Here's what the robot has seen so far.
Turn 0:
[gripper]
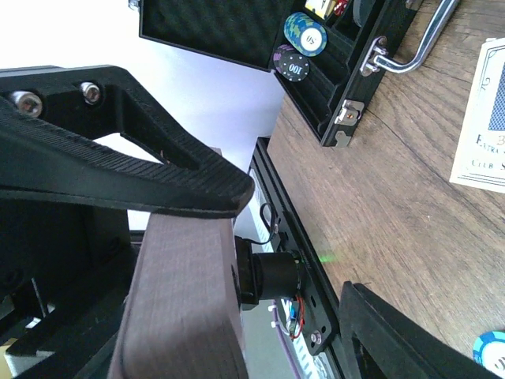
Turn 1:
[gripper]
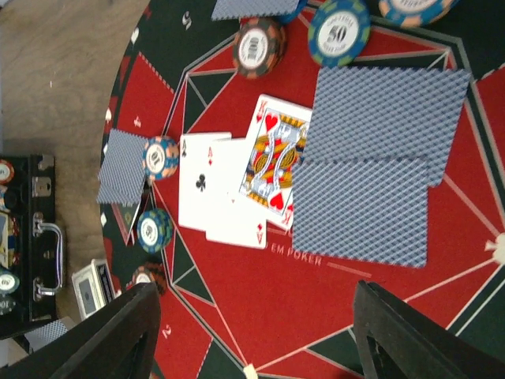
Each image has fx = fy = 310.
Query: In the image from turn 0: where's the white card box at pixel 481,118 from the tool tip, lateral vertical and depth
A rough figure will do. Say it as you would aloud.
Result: right by fourteen centimetres, up by three centimetres, forward by twelve centimetres
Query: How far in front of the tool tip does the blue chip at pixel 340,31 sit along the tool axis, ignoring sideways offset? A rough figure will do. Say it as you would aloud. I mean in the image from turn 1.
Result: fifteen centimetres
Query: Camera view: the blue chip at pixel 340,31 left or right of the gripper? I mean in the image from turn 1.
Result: right
